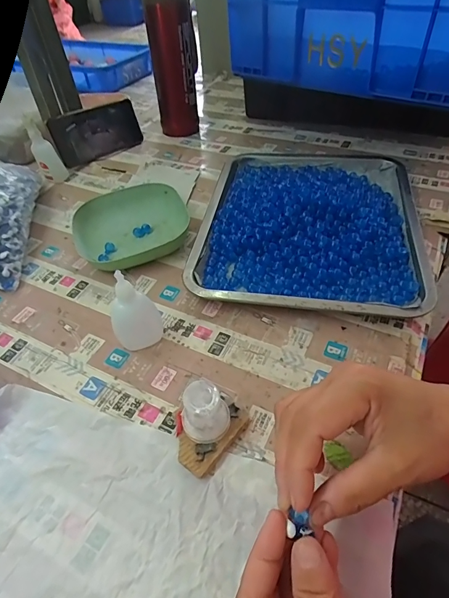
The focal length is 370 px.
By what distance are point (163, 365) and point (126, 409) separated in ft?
0.17

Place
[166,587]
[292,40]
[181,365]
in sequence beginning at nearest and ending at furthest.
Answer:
[166,587] < [181,365] < [292,40]

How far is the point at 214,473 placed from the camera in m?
0.28

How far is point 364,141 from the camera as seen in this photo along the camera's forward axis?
64.5 cm

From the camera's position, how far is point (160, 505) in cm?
27.3

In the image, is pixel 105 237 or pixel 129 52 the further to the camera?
pixel 129 52

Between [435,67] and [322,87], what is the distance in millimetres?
158

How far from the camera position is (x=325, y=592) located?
183mm

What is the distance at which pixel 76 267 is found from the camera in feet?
1.51

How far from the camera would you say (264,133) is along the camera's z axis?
0.70 m

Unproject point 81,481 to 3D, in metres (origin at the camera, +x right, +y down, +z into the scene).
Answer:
(-0.112, 0.143, 0.287)

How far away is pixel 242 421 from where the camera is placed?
0.30 meters

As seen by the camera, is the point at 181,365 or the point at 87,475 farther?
the point at 181,365

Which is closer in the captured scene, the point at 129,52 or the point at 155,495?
the point at 155,495

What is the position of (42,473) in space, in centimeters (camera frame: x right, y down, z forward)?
(-14.5, 13.9, 29.3)

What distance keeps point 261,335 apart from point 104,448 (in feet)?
0.58

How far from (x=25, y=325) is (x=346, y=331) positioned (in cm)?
34.4

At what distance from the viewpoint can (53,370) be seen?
1.186ft

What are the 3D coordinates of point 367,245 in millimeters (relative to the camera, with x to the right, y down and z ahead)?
(163, -61, 417)

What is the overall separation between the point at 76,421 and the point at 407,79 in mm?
580

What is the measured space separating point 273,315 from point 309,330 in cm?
4.1

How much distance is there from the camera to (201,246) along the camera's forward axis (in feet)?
1.44

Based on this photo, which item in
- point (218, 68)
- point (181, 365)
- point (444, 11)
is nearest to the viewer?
point (181, 365)
